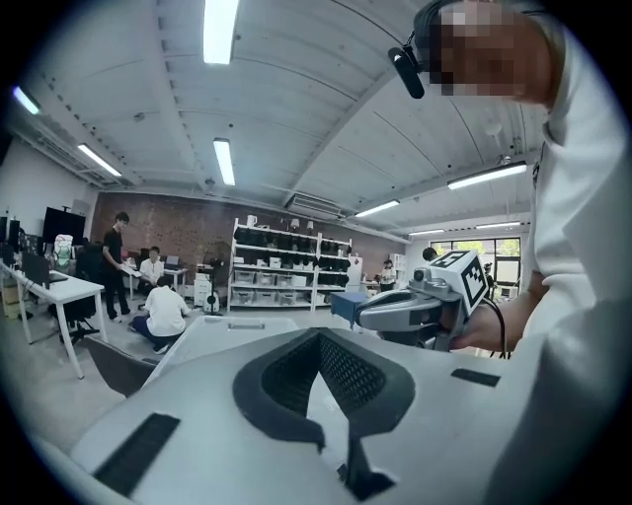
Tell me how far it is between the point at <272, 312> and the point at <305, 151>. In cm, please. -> 330.0 cm.
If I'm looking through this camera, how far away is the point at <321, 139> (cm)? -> 178.3 cm.
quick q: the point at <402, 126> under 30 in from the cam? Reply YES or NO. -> NO.
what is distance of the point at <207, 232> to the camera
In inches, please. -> 129.0 in.
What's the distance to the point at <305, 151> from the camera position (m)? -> 2.063 m.
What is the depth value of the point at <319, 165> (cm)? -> 238.1 cm.
